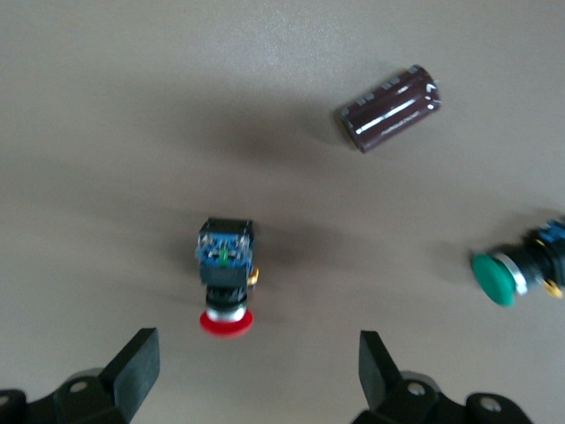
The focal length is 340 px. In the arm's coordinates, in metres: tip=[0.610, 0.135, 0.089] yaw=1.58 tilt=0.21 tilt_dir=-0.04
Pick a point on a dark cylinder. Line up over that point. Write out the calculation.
Dark cylinder: at (389, 109)
Going straight down, the gripper lands at: (270, 252)
Offset right in the image: about 0.071 m
Offset up in the image: about 0.102 m
Image right, in the arm's axes = (cos(yaw), sin(yaw)) = (cos(1.58), sin(1.58)) = (-0.009, 1.000)
Image up, in the arm's axes = (-sin(yaw), cos(yaw)) = (-1.000, -0.009)
Move = offset right * image right + offset up * image up = 0.071 * (-0.009, 1.000) + 0.102 * (-1.000, -0.009) = (-0.103, 0.070) m
Target = tip + move = (0.610, 0.135) + (-0.103, 0.070) = (0.507, 0.205) m
Distance to move = sqrt((-0.103)^2 + 0.070^2) = 0.125 m
Lined up to begin with (within 0.02 m)? 0.125 >= 0.02, so no
